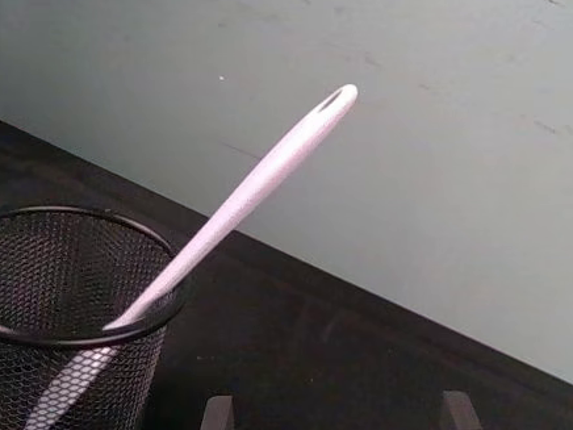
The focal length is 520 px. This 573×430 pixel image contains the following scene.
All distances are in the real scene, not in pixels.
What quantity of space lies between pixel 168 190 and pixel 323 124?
68.8cm

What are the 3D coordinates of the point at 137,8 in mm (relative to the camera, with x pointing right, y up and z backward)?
(-213, 296, -747)

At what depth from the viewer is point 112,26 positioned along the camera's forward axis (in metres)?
0.770

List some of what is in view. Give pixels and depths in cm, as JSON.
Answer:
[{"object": "spoon", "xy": [237, 207], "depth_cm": 18.9}, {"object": "cup", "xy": [41, 403], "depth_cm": 18.3}]

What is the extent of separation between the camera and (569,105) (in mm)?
604

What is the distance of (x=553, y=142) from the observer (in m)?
0.624

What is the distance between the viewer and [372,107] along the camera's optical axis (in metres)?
0.684

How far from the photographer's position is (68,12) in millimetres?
787

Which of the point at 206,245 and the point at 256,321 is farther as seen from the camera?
the point at 256,321

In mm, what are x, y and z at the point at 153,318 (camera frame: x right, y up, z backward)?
(-47, -37, -185)

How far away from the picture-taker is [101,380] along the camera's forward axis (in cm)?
18.8

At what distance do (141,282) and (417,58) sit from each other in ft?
1.703

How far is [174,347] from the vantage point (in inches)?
12.54

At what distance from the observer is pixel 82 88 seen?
0.825 meters

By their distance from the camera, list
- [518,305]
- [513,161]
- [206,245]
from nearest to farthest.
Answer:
[206,245], [513,161], [518,305]

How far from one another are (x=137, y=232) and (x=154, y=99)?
1.970 ft

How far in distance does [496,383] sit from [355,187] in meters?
0.401
